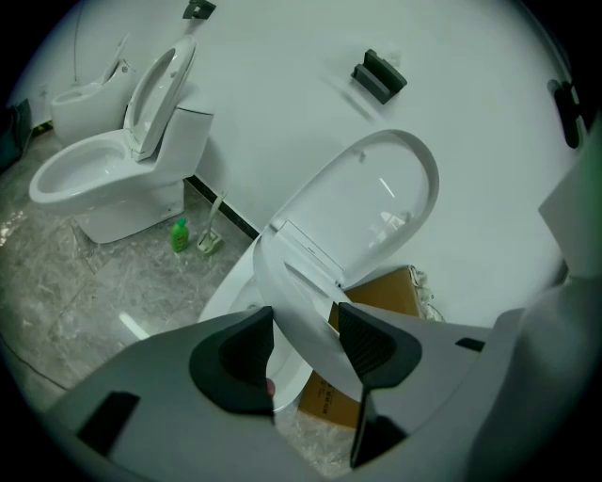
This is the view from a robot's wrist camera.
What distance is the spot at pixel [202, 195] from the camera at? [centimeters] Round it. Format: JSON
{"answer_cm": 86}
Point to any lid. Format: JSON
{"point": [375, 201]}
